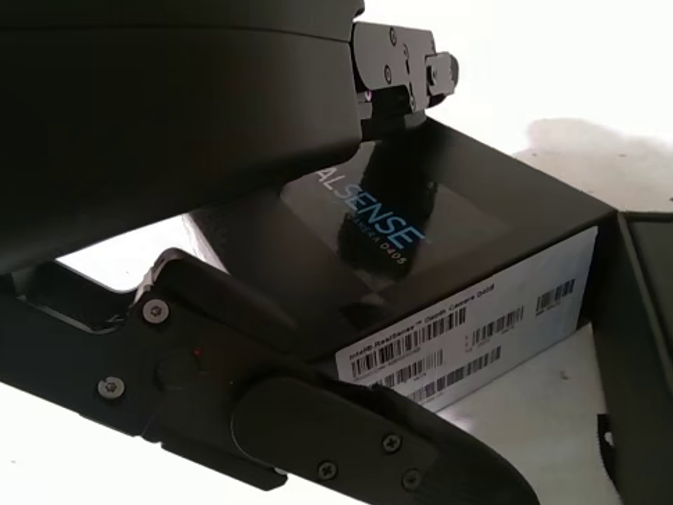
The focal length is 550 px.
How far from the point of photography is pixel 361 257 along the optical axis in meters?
0.118

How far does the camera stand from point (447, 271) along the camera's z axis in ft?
0.374

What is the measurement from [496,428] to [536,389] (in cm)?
1.6

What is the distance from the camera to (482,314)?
0.119m

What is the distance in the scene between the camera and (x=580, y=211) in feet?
0.401

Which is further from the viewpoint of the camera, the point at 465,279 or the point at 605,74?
the point at 605,74

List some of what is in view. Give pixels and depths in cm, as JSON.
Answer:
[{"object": "black lid", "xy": [426, 247], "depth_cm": 11.9}]

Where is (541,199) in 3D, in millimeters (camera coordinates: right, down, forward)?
(47, -12, 126)

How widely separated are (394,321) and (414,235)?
0.078 ft

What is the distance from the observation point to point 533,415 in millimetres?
131

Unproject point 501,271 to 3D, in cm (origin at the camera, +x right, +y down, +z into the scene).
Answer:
(3.4, 0.4, 11.4)

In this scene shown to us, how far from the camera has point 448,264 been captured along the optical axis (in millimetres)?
115

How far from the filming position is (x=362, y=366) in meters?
0.110

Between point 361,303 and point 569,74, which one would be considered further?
point 569,74

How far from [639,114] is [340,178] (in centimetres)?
14.6

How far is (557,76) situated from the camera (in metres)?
0.243

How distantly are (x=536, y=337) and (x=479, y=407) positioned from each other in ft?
0.074
